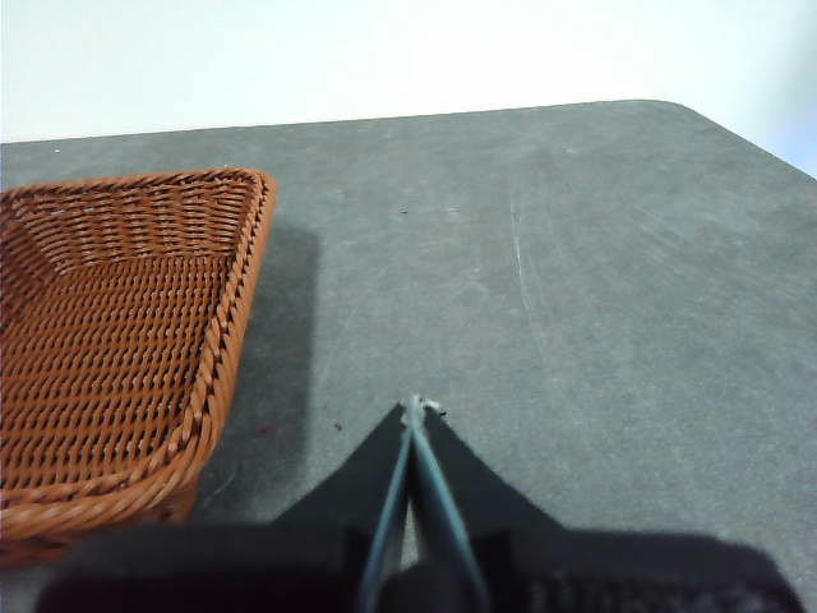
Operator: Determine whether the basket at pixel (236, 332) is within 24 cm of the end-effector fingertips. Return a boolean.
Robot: true
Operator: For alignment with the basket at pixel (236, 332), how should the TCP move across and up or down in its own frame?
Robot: left by 7.9 cm, then down by 3.0 cm
